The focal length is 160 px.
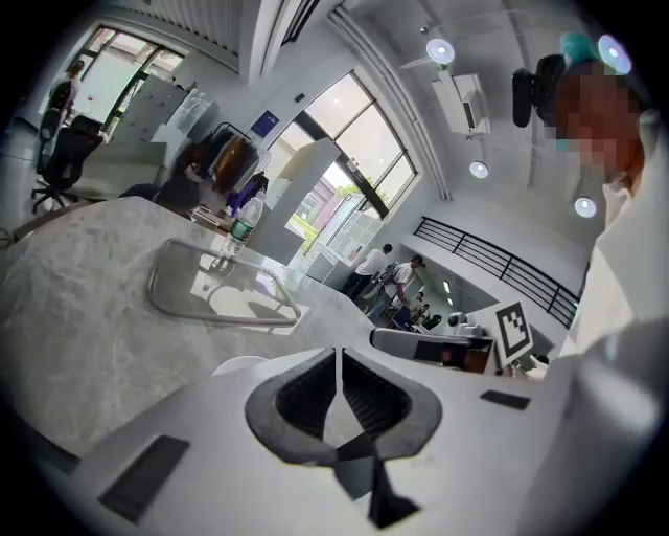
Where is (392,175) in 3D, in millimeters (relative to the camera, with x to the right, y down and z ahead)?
(1662, -2793, 4171)

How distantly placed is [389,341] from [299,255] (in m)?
4.341

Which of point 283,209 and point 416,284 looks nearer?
point 283,209

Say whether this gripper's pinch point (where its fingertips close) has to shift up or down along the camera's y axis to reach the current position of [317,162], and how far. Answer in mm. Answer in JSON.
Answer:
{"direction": "up", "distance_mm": 1291}

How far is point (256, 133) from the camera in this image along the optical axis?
2045mm

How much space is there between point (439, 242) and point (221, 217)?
563.4 cm

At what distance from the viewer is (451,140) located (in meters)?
3.480

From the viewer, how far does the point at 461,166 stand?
404.8 centimetres

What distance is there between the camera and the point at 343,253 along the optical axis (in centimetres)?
351.8

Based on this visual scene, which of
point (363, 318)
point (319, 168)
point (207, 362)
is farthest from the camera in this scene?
point (319, 168)

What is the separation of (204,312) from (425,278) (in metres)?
7.049

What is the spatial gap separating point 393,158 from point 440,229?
2.700 metres

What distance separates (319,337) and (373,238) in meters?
2.917

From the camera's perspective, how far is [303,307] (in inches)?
20.60

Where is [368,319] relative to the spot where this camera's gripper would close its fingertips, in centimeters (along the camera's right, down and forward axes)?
(17.6, 24.9, 77.5)

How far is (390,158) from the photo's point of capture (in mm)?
3876

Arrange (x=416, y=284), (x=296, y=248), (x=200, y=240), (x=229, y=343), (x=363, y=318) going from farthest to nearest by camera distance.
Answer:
(x=416, y=284)
(x=296, y=248)
(x=363, y=318)
(x=200, y=240)
(x=229, y=343)

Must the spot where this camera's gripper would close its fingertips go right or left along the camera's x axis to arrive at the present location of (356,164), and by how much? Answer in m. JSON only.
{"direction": "right", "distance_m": 0.488}

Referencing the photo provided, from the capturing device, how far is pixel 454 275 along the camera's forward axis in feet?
12.830

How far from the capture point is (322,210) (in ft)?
13.537

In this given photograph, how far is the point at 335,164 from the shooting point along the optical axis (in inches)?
137.23

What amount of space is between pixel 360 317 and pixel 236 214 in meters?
2.654

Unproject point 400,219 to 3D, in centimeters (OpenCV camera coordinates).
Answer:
(201.7, -155.1, 465.0)

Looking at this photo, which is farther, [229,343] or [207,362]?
[229,343]

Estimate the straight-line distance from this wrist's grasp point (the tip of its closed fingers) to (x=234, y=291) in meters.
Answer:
0.352

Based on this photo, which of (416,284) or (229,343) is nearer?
(229,343)

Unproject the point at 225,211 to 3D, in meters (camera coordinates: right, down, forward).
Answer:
(-1.902, -0.958, 2.256)
